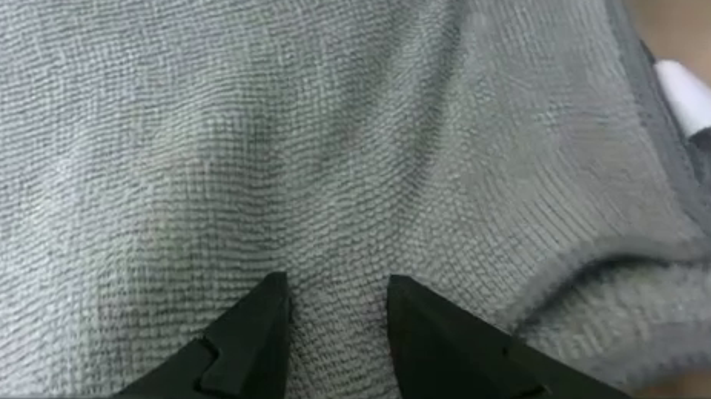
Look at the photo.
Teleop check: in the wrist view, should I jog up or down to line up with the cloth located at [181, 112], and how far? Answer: 3.6 centimeters up.
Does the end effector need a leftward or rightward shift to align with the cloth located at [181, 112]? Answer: Left.
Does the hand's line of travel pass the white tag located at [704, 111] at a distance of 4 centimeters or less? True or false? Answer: False.
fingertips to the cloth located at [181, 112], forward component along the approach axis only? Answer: Approximately 2.8 centimeters.
